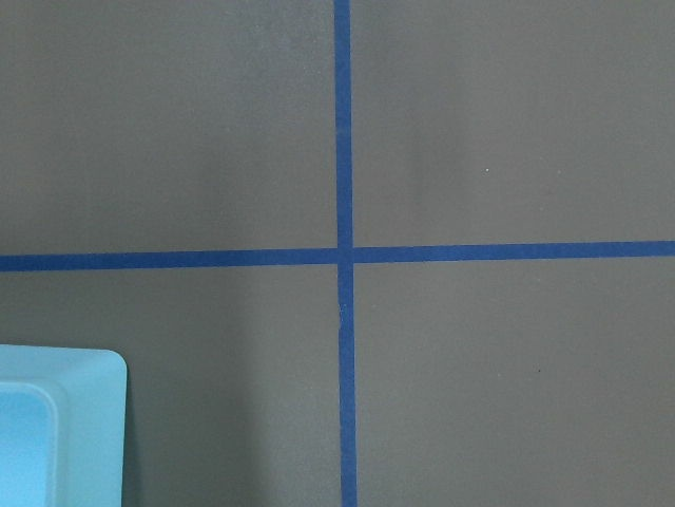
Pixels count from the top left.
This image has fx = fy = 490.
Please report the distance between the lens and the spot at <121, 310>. 30.8 centimetres
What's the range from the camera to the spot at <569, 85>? 32.0 centimetres
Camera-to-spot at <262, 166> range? 31.1 centimetres
